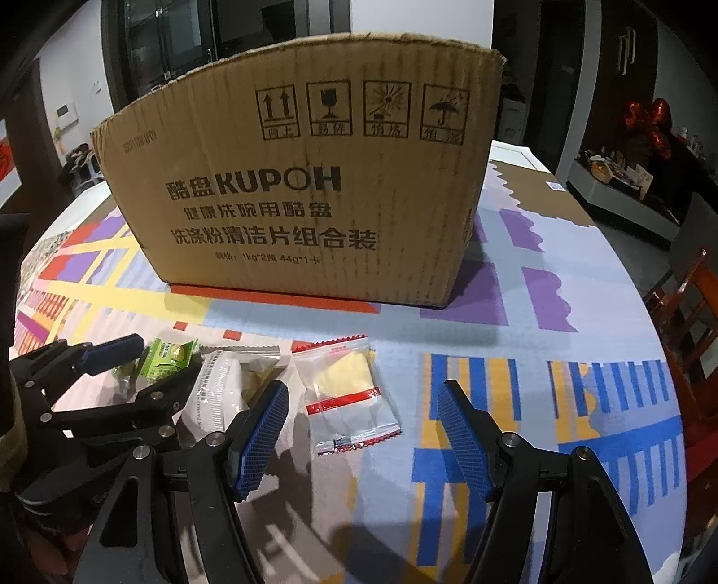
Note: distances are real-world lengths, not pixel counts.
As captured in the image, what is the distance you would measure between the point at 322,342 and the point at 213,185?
105 millimetres

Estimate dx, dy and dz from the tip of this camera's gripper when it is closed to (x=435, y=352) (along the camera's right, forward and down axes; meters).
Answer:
(0.041, 0.030, -0.011)

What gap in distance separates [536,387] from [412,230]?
0.119 meters

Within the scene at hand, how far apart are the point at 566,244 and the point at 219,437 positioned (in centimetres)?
31.7

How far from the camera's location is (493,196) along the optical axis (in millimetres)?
275

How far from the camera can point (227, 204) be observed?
0.126 metres

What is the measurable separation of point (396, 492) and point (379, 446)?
0.026m

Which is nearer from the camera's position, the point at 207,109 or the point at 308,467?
the point at 207,109

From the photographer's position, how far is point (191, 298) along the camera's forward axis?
0.190 meters

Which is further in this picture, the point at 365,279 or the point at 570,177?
the point at 570,177

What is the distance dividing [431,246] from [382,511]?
0.434 ft

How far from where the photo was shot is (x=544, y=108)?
1849 mm

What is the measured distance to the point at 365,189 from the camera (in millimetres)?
113

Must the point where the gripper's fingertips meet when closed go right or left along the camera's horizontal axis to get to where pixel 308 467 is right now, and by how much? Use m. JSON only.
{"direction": "left", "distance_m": 0.028}

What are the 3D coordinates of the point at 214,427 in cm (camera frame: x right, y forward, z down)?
(-6.9, 10.6, 5.5)

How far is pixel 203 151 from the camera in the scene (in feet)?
0.327

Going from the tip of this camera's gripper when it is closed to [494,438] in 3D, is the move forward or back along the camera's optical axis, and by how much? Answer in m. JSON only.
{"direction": "back", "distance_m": 0.053}

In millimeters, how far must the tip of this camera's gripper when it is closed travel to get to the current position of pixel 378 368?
26

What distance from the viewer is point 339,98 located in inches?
3.16

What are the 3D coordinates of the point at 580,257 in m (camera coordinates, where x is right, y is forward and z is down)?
(0.218, 0.213, -0.052)

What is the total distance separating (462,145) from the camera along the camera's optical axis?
0.089 metres

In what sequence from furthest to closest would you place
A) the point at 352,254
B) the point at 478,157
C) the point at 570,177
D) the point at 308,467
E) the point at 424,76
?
the point at 570,177
the point at 352,254
the point at 308,467
the point at 478,157
the point at 424,76

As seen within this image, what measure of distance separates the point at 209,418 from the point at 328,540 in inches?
3.19

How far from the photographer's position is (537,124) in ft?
6.745

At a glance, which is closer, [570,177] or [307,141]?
[307,141]

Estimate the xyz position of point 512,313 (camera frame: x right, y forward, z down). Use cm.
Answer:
(10.4, 17.4, 0.3)

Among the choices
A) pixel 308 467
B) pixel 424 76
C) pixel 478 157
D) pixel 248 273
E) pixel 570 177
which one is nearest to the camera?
pixel 424 76
